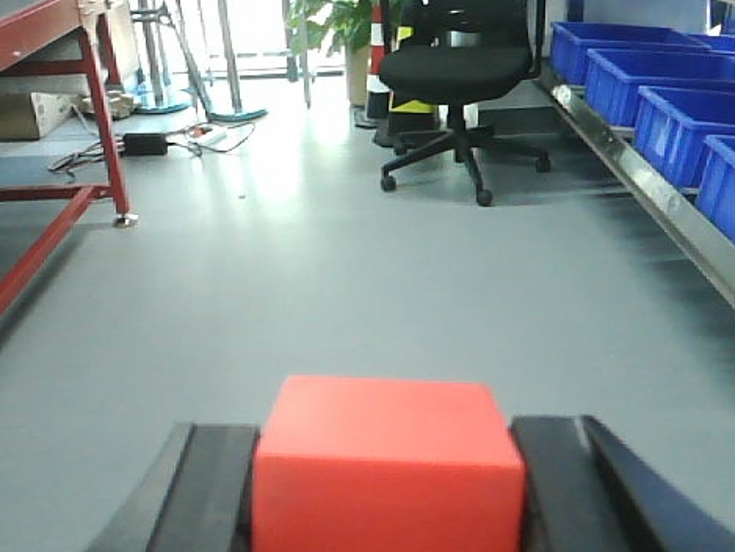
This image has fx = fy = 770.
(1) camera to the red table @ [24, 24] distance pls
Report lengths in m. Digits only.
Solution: 1.924
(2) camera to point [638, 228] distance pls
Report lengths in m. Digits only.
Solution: 2.431
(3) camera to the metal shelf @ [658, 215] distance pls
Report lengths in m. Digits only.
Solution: 1.837
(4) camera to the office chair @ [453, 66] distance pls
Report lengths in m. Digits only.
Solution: 2.559
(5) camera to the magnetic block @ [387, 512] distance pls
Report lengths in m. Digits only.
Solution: 0.090
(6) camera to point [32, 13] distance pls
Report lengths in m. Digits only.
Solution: 1.969
